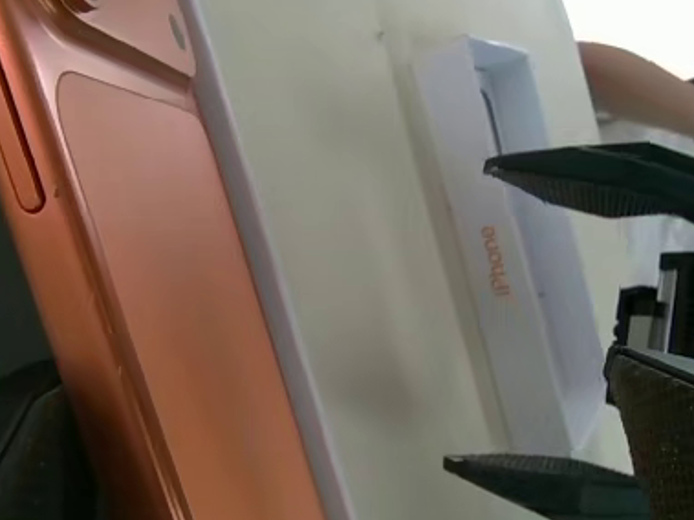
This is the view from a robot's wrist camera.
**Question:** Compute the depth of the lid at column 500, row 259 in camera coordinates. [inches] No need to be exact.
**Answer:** It's about 12 inches away.

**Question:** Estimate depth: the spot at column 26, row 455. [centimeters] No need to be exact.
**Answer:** Its depth is about 7 centimeters.

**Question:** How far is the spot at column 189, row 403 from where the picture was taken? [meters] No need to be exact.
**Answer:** That's 0.09 meters.

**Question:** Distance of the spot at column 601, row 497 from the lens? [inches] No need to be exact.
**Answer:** 7 inches from the camera.

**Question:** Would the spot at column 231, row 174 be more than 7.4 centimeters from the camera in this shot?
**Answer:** yes

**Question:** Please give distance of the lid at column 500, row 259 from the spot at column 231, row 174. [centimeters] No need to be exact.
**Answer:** roughly 18 centimeters

